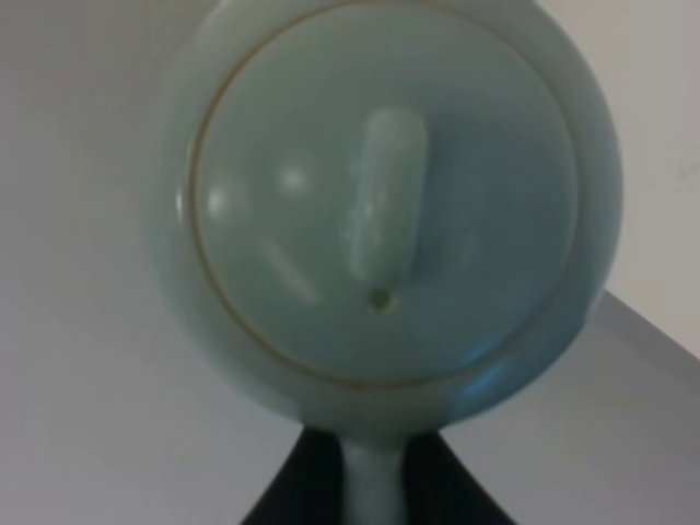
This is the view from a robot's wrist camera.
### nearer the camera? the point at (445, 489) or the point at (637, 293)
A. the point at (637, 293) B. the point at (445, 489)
B. the point at (445, 489)

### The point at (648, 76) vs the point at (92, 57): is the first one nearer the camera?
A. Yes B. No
A. Yes

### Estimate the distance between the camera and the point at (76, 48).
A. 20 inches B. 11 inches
B. 11 inches

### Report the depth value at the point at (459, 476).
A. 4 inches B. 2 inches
A. 4 inches

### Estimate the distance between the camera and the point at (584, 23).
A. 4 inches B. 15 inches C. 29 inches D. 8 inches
D. 8 inches

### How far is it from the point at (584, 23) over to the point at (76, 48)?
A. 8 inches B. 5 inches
A. 8 inches

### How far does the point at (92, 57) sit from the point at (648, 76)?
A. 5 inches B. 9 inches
B. 9 inches

